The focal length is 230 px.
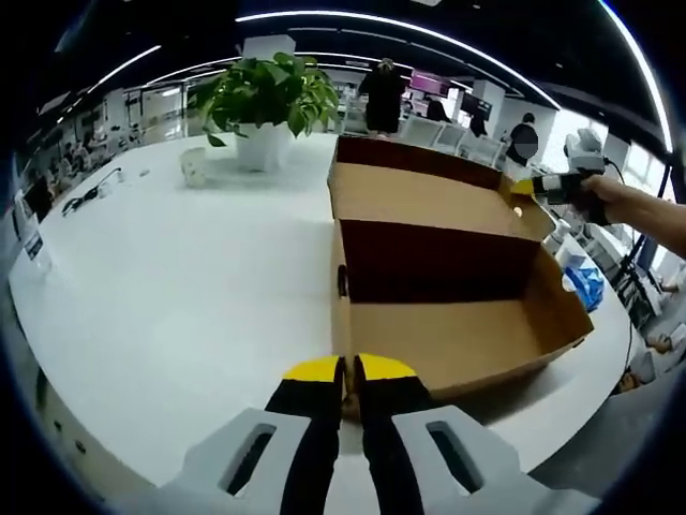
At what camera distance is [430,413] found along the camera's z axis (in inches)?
2.26

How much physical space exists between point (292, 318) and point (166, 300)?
16.1 centimetres

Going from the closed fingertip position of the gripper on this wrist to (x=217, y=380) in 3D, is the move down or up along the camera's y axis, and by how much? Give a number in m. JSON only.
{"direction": "down", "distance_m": 0.062}

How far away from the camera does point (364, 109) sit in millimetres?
2573

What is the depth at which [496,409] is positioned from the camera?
6.18 inches

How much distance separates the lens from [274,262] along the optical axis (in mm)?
278

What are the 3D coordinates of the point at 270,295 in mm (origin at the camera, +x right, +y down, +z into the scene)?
(-90, 45, 238)

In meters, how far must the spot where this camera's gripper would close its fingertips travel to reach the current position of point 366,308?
0.102

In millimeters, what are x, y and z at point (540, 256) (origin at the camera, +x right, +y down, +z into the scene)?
(249, 3, 221)

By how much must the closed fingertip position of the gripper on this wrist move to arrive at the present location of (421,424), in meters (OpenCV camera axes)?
(0.024, 0.002, -0.071)

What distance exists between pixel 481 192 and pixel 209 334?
424mm

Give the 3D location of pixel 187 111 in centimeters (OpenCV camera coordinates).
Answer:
(-410.4, -358.7, 366.3)

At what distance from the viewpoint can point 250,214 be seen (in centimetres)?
35.5

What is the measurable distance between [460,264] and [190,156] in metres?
0.557

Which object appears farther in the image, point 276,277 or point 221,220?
point 221,220

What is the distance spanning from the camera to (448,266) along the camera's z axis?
23.4cm

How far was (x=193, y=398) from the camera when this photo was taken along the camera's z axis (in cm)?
13.3

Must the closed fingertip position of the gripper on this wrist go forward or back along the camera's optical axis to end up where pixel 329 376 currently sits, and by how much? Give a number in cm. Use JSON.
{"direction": "back", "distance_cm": 3.6}

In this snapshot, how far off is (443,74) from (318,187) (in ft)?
23.947

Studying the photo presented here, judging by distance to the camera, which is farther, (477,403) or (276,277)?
(276,277)

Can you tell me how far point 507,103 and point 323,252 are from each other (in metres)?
7.533

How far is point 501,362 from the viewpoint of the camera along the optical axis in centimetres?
18.0

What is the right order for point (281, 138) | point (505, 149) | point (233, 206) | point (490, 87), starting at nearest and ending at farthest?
point (233, 206)
point (281, 138)
point (505, 149)
point (490, 87)

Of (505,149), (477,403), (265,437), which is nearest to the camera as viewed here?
(265,437)

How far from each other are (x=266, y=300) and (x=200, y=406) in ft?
0.442

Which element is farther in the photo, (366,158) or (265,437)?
(366,158)

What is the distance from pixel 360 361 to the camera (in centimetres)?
10.0
